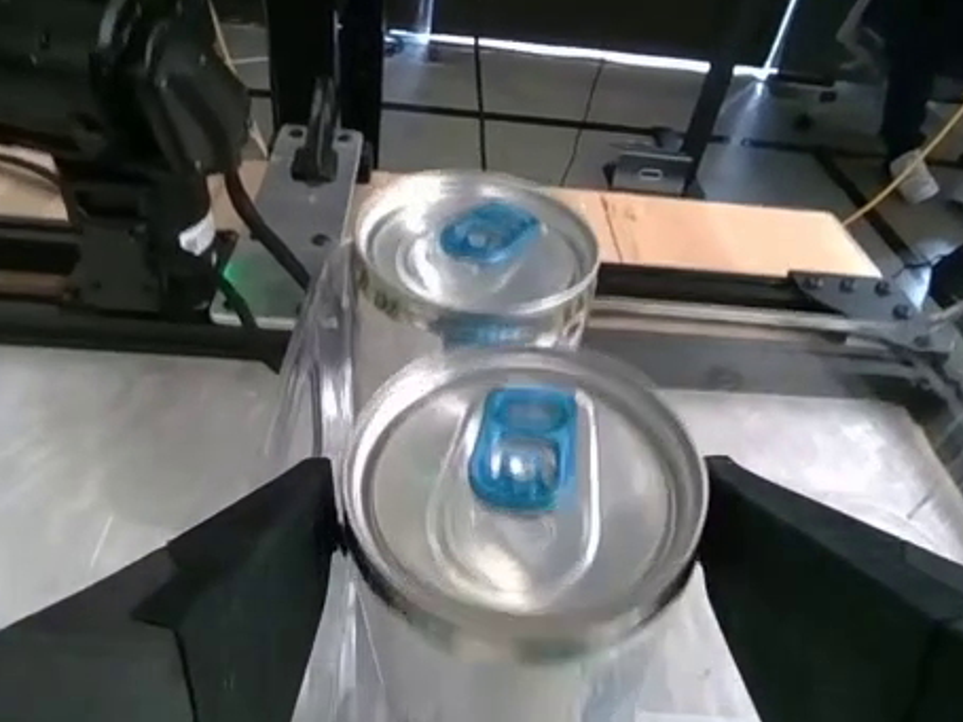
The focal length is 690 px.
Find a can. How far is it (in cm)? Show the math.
Pixel: (519, 494)
Opposite edges: (350, 547), (695, 547)
Size in the image = 695 - 350 = 345 px
Actual size: about 4.5 cm
Distance from the camera = focal length * actual size / size in the image = 690 * 4.5 / 345 = 9.0 cm
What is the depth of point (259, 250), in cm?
33.2
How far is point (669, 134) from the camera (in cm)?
267.0
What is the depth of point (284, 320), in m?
0.303
